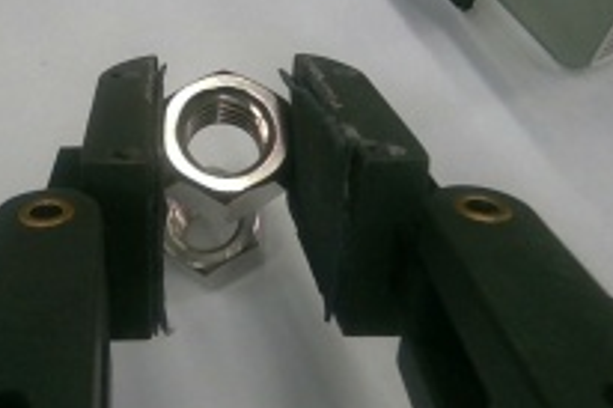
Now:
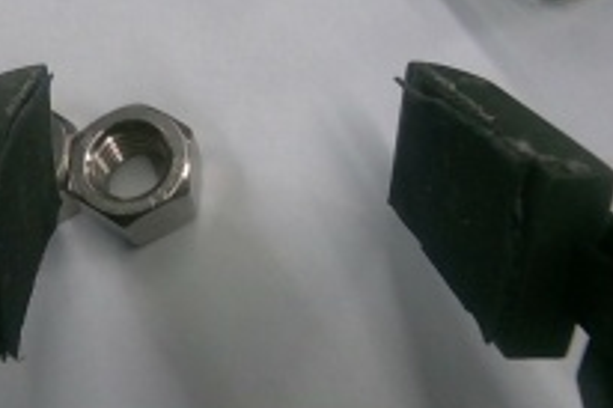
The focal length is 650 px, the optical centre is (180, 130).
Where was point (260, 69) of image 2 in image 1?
hidden
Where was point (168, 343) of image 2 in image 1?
[244, 376]
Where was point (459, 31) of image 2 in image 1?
[490, 98]
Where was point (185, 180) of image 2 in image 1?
[258, 234]
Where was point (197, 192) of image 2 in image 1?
[265, 243]
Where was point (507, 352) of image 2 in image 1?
on the gripper
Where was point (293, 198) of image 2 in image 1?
hidden
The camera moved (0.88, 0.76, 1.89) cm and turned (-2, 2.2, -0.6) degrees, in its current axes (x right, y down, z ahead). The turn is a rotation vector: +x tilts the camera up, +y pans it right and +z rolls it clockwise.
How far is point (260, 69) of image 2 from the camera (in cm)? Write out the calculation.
Same point in image 1: hidden, so can't triangulate
Depth ≈ 12.6 cm
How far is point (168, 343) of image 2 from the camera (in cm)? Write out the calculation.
Same point in image 1: (244, 376)
Lens distortion: small
Corrected for the turn = (244, 376) rotated by (2, -2.2, 0.6) degrees = (216, 350)
Parallax in x = 216 - 168 = 48 px
Pixels from centre = 216 - 180 = 36 px
Depth = (focal length × move right - pixels from centre × move ahead) / parallax = (650 × 0.88 - 36 × 1.89) / 48 = (572 - 68.04) / 48 = 503.96 / 48 = 10.5 cm
